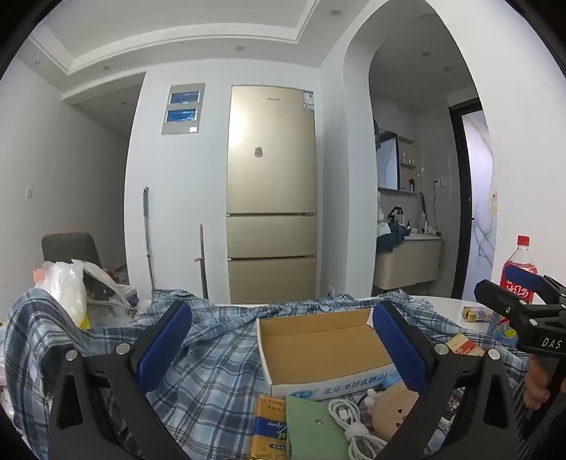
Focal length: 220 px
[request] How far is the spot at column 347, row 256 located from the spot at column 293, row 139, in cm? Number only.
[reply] 83.7
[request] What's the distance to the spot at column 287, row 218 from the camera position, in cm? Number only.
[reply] 123.4
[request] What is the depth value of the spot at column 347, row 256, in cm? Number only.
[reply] 143.8
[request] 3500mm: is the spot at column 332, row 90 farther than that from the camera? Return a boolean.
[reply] False
